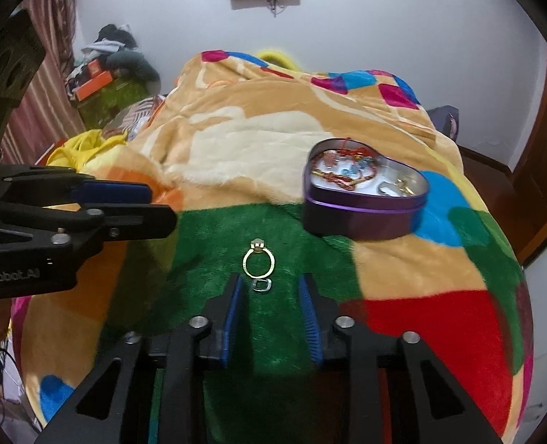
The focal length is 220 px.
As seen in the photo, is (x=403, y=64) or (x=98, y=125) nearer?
(x=403, y=64)

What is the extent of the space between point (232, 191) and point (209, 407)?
0.15 m

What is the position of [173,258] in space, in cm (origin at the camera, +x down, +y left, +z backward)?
(2.4, 6.6, -13.6)

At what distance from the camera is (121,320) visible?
9.9cm

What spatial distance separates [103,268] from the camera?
0.11 metres

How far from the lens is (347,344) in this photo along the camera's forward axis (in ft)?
0.22

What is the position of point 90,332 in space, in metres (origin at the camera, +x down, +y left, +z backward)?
(0.065, 0.108, -0.086)

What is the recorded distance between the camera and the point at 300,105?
0.28 metres

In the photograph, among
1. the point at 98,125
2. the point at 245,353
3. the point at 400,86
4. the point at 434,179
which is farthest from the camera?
the point at 98,125

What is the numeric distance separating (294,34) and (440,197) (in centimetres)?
133.9

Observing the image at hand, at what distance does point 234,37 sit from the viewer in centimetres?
102.9

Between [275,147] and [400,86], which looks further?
[400,86]

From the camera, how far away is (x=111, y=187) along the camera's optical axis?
0.372 ft

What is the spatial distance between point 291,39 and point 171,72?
2.980 feet

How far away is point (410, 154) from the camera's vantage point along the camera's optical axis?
20.8cm

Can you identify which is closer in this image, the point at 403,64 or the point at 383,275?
the point at 383,275

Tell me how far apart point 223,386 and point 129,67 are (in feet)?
6.02

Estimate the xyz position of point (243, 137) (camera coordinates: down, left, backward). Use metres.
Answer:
(-0.100, 0.035, -0.251)

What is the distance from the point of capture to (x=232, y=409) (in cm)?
7.3

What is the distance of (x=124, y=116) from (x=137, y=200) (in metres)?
1.18

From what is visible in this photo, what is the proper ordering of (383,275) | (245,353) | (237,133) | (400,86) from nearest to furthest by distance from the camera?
(245,353) → (383,275) → (237,133) → (400,86)

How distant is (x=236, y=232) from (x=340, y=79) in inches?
26.57

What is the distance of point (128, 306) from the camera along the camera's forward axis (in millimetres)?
106
